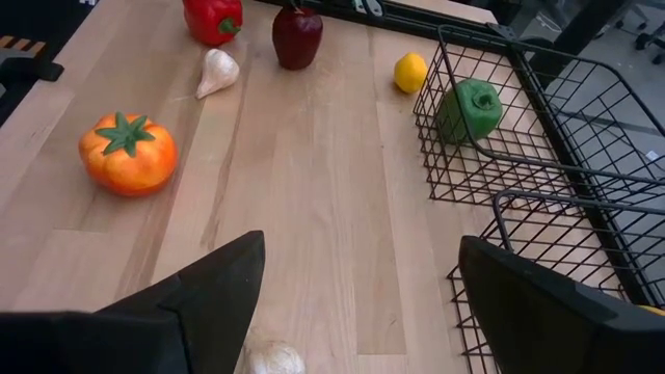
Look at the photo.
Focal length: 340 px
> From the hand camera, give the garlic bulb located at <220, 67>'s vertical offset from the gripper centerline. In inches, please. Round it.
2 inches up.
> how to center the jaws on the green pepper? left or right, up or down, how much
In inches, please. Round it.
7 inches to the right and 1 inch up.
> Based on this wrist cam shot, is the garlic bulb located at <220, 67> left of where the TCP is now?
Yes.
> What translation, sideways and vertical only, points the jaws at the apple in inches? Round it.
2 inches to the left and 4 inches up.
